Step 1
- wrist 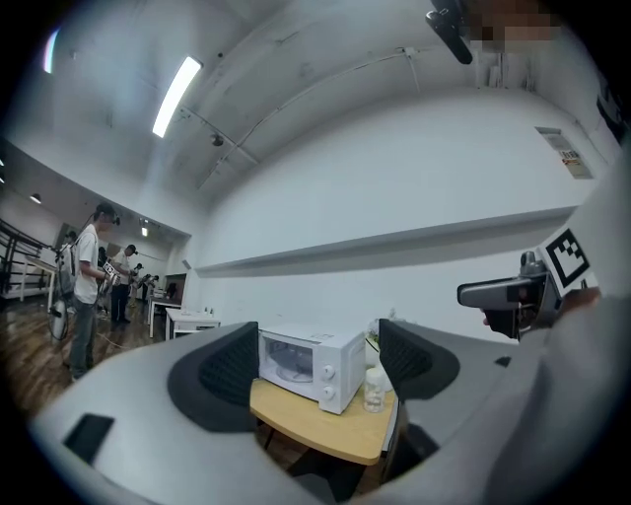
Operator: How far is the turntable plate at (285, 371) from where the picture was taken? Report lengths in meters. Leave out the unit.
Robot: 0.57
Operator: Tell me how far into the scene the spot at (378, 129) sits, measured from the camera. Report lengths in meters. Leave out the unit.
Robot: 1.02
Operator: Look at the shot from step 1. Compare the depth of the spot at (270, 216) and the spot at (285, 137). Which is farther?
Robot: spot at (285, 137)
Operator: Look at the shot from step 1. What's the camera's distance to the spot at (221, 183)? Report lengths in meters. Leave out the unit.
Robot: 2.40
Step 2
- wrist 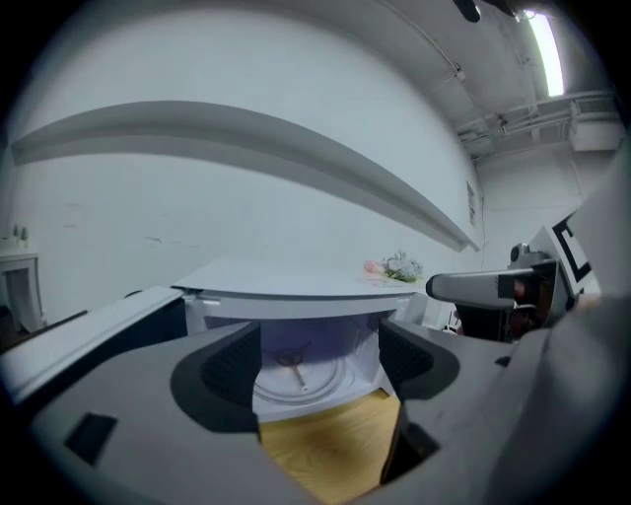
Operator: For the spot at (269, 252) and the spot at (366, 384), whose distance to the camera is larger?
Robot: spot at (269, 252)
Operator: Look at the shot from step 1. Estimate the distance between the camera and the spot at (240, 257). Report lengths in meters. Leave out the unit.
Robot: 1.44
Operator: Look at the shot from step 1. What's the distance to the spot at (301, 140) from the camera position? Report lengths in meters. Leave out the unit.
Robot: 1.60
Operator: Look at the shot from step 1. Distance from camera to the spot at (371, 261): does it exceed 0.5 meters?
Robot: yep
